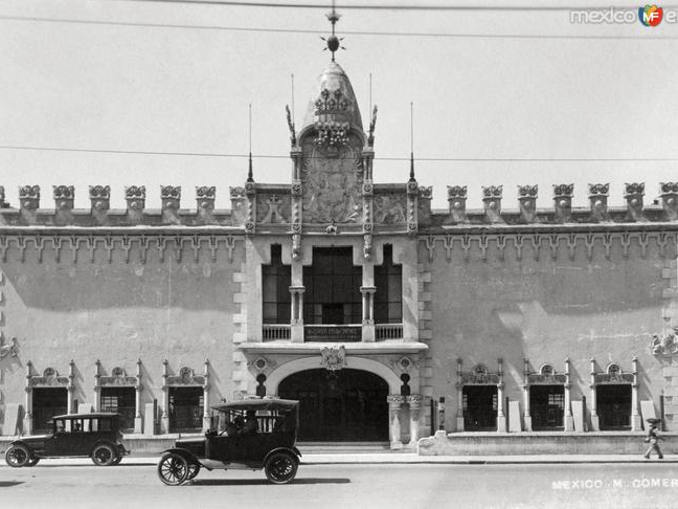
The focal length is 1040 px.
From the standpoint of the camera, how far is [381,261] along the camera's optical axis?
3986 centimetres

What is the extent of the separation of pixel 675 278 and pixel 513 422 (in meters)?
8.30

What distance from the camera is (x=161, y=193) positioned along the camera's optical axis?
132 feet

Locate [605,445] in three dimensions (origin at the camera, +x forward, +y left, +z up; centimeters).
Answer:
(3481, -885, -634)

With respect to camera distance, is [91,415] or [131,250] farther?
[131,250]

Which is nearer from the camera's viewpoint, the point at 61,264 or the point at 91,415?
the point at 91,415

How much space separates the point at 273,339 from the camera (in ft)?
130

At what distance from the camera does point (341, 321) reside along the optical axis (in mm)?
40128

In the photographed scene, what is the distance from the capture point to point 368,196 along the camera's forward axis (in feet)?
131

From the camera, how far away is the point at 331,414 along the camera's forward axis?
39.7 metres

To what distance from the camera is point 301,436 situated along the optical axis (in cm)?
3943

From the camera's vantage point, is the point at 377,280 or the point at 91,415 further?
the point at 377,280

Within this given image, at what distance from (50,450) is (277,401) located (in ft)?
30.4

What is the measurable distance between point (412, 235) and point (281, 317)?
5947 millimetres

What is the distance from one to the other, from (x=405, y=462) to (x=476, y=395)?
794 centimetres

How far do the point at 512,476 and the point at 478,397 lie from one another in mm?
12507

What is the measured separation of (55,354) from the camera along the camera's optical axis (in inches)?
1563

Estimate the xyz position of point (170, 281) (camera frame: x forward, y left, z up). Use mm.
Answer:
(40218, 6514, -1028)

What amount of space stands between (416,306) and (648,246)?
9.20m

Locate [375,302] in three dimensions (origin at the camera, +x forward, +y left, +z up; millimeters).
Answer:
(40297, -1391, -1835)

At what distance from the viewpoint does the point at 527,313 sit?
131ft
